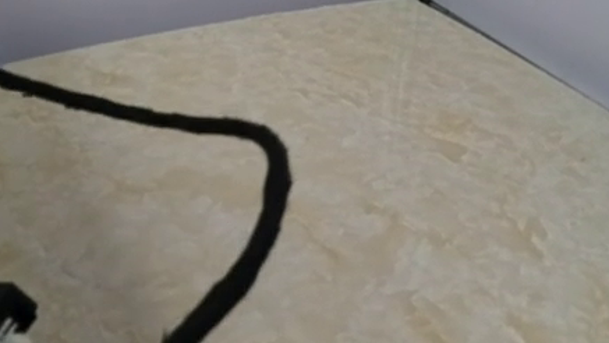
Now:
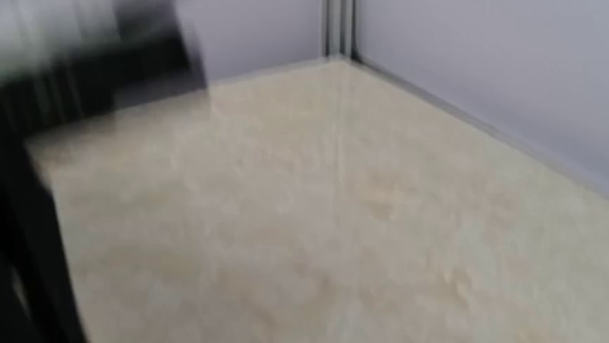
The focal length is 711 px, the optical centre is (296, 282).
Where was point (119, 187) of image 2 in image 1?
[178, 109]
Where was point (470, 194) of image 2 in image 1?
[544, 143]
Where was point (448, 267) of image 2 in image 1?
[521, 215]
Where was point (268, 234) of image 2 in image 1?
[334, 167]
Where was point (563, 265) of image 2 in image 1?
out of view
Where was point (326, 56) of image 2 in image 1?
out of view
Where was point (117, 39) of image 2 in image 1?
moved
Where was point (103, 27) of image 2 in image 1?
moved
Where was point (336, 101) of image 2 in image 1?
[405, 37]
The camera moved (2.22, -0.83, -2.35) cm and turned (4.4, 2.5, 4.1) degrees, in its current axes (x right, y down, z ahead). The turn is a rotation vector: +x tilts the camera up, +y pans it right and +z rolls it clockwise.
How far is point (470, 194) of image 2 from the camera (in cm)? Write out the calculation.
Same point in image 1: (544, 143)
Lens distortion: too large to triangulate
Depth by eye ≈ 60.7 cm
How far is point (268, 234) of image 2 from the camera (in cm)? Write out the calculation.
Same point in image 1: (334, 167)
Lens distortion: small
Without the rotation = (334, 167) rotated by (-4.4, -2.5, -4.1) degrees = (296, 221)
Parallax in x = 296 − 268 = 28 px
Pixels from centre = 296 − 296 = 0 px
Depth = (focal length × move right − pixels from centre × move ahead) / parallax = (711 × 2.22 − 0 × (-2.35)) / 28 = (1578.42 − 0) / 28 = 1578.42 / 28 = 56.4 cm
